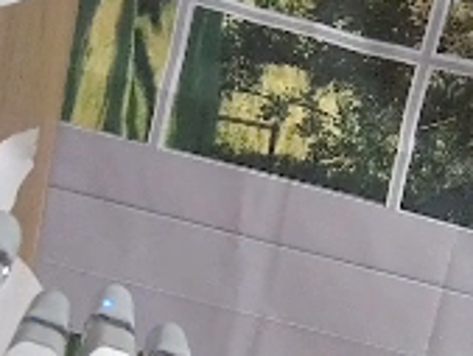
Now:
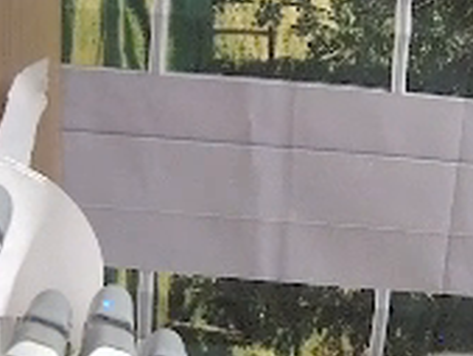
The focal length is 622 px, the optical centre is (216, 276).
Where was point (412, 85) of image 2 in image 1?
[407, 204]
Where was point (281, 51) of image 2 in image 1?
[282, 148]
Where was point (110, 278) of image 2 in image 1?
hidden
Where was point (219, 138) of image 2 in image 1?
[208, 223]
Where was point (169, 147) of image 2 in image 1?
[156, 222]
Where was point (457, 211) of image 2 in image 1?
[436, 337]
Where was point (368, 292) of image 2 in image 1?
out of view
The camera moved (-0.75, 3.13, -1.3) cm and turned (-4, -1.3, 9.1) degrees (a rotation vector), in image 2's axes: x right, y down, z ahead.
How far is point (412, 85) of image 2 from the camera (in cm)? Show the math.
In image 1: (407, 204)
Lens distortion: small, but non-square pixels can throw off triangulation
Depth by eye ≈ 51.7 cm
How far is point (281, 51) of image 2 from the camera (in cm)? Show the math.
In image 1: (282, 148)
Lens distortion: small, but non-square pixels can throw off triangulation
Depth by eye ≈ 51.2 cm
